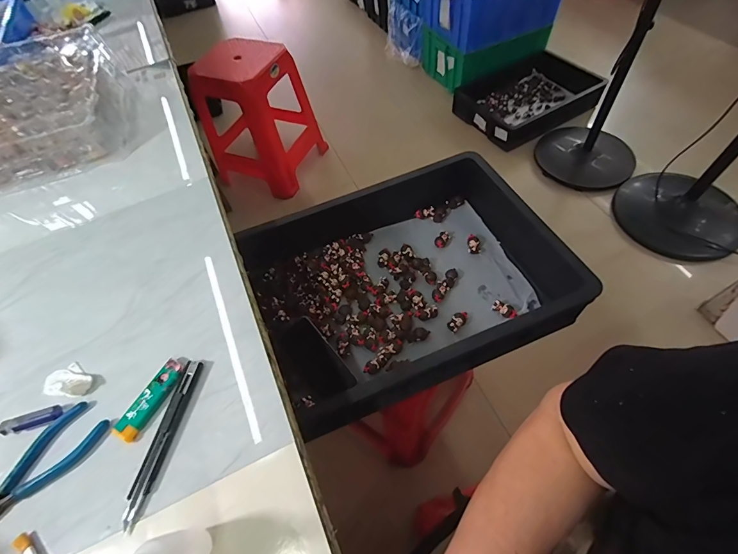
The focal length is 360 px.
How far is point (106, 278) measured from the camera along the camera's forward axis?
0.440 metres

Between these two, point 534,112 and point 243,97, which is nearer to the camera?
point 243,97

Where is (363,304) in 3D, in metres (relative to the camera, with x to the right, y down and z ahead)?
(-0.011, 0.055, 0.726)

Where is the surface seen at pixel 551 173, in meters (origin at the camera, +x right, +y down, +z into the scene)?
(0.753, -0.428, 1.488)

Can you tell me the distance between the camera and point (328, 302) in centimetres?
72.6

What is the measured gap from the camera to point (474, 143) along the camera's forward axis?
5.176ft

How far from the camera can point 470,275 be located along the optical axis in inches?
29.67

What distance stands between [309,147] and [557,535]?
171.2 centimetres

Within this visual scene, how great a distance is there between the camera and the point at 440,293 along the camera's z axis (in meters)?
0.717

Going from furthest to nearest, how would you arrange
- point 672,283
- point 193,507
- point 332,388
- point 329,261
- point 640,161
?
point 640,161 > point 672,283 > point 329,261 > point 332,388 > point 193,507

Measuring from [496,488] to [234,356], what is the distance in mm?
269

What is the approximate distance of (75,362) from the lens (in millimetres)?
380

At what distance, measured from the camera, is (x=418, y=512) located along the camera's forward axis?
0.942 metres

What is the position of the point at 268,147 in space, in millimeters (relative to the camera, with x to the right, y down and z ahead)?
(-404, -519, 1441)

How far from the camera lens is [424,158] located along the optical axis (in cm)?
154.4

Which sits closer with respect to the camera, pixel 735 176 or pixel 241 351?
pixel 241 351

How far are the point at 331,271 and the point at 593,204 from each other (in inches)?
45.55

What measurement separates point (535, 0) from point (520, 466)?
6.376ft

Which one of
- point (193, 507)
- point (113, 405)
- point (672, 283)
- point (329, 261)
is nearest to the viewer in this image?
point (193, 507)

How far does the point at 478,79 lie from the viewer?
1778mm

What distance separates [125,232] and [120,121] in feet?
0.751

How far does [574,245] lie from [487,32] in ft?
3.473
